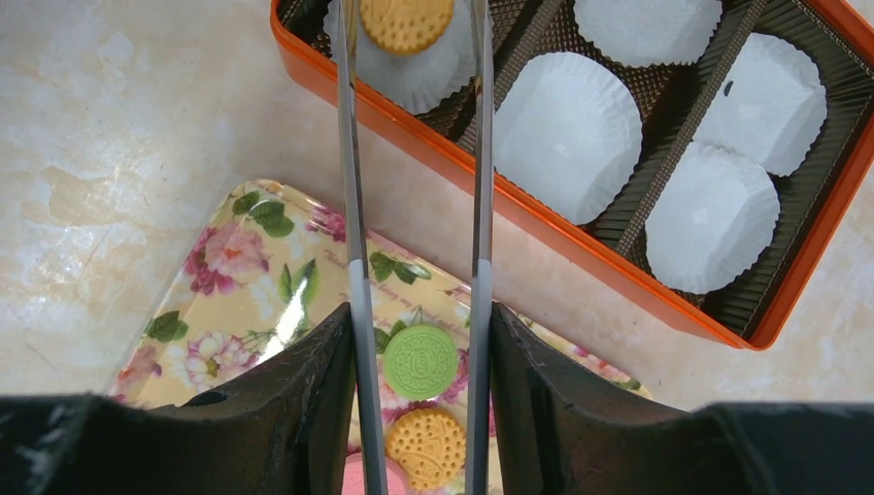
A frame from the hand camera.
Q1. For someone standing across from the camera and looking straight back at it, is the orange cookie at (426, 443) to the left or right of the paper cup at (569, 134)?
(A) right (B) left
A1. (A)

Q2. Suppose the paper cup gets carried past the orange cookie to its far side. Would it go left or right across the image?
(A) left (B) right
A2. (A)

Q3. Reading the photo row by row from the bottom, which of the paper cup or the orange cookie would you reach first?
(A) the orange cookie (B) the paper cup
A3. (A)

